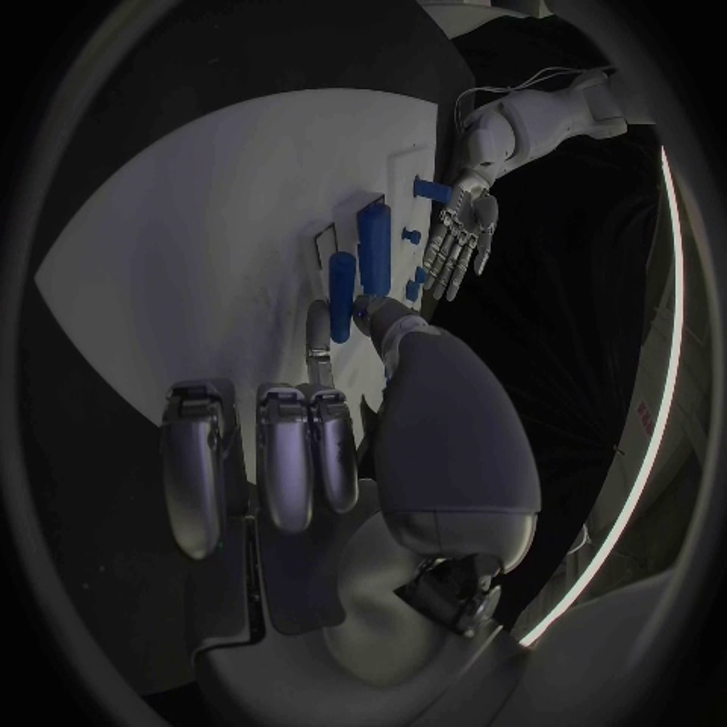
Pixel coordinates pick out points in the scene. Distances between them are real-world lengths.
The estimated distance from pixel [241, 176] to pixel [277, 287] is 6 centimetres.
Taking depth into account, pixel [258, 150] and pixel [323, 158] are 5 centimetres apart.
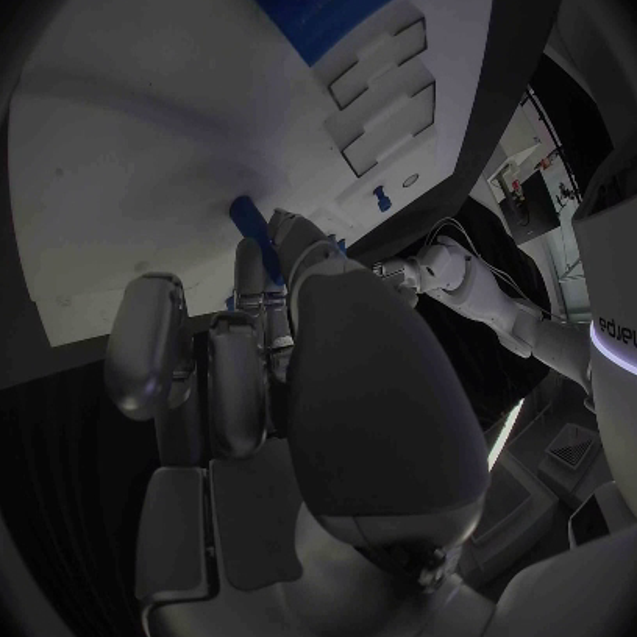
The estimated distance from pixel [298, 102] to pixel [445, 189] is 36 centimetres.
Taking depth into account, pixel [291, 149] and pixel [505, 259] are 154 centimetres apart.
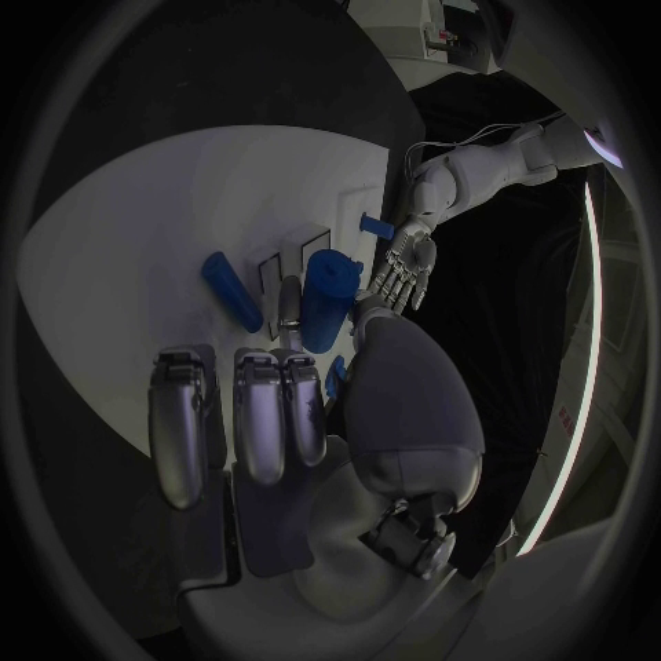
The estimated distance from pixel [394, 128] to pixel [299, 160] is 28 centimetres.
Taking depth into account, pixel [302, 190] and pixel [194, 287] are 10 centimetres apart.
